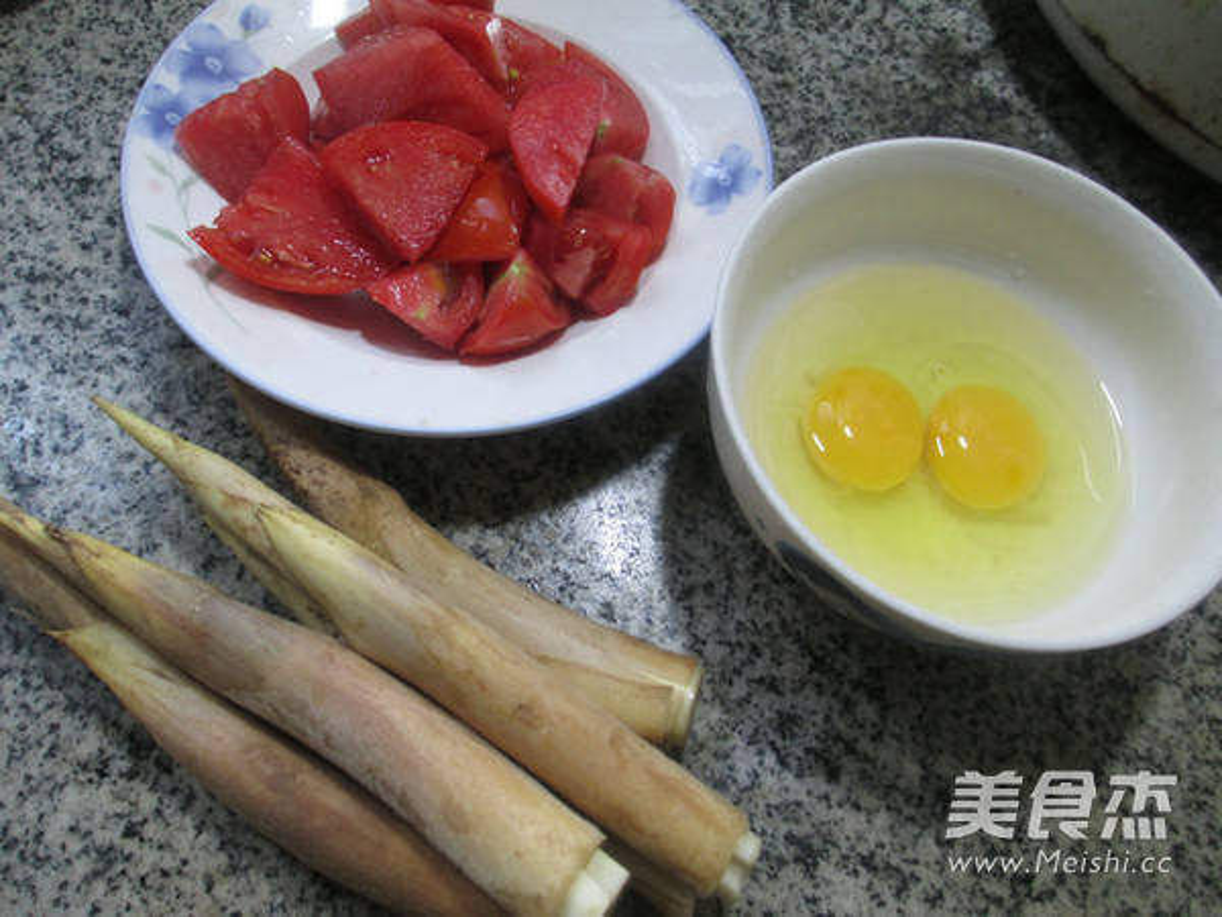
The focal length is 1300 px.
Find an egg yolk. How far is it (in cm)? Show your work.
Pixel: (984, 447)
Edge pixels: (950, 392), (1019, 502)
Size in the image = √((1019 − 950)² + (502 − 392)²) = 130 px
True size ≈ 3.9 cm
Depth = focal length × true size ÷ size in the image = 1300 × 3.9 ÷ 130 = 39.0 cm
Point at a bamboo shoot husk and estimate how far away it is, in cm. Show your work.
Pixel: (522, 708)
Edge pixels: (261, 516), (746, 871)
Size in the image = √((746 − 261)² + (871 − 516)²) = 601 px
True size ≈ 15.3 cm
Depth = focal length × true size ÷ size in the image = 1300 × 15.3 ÷ 601 = 33.1 cm
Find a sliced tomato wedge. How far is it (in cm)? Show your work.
Pixel: (296, 231)
Edge pixels: (227, 206), (396, 265)
Size in the image = √((396 − 227)² + (265 − 206)²) = 179 px
True size ≈ 5.5 cm
Depth = focal length × true size ÷ size in the image = 1300 × 5.5 ÷ 179 = 39.9 cm
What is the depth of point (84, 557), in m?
0.343
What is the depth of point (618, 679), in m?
0.351
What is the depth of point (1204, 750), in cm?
37.7
